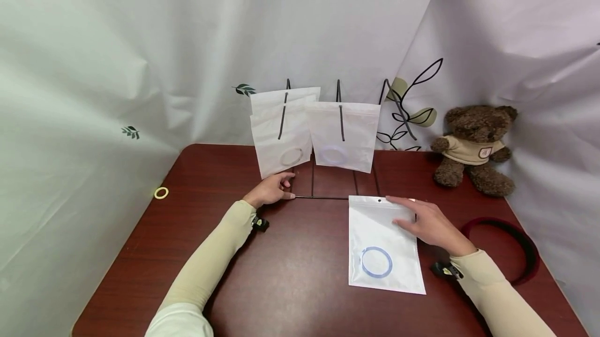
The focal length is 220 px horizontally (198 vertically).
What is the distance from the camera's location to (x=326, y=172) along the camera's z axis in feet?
2.223

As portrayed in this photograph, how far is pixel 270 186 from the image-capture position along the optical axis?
0.548m

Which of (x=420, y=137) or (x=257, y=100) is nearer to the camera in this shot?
(x=257, y=100)

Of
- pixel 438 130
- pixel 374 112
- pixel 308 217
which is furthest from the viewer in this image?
pixel 438 130

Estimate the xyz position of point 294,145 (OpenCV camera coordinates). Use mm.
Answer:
(-26, -69, 566)

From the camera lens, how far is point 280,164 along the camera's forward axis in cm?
59.2

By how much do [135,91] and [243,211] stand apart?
403mm

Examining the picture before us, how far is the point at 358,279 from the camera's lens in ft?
1.572

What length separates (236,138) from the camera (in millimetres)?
746

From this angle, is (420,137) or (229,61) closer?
(229,61)

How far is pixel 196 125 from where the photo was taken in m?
0.681

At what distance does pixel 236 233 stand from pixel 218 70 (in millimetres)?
419

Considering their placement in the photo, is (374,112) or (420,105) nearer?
(374,112)

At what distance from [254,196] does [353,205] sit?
26.1cm

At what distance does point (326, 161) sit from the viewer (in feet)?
2.067

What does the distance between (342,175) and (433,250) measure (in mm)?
309

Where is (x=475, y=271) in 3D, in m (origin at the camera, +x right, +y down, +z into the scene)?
(0.312, 0.207, 0.394)

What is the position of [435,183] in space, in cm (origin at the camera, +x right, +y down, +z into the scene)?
(38.5, 4.7, 63.2)

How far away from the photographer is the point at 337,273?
19.20 inches

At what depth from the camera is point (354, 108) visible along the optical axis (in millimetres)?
448

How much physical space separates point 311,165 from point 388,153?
0.267 metres

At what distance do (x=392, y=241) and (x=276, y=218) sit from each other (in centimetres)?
29.8

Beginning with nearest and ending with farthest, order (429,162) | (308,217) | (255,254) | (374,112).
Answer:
(374,112), (255,254), (308,217), (429,162)
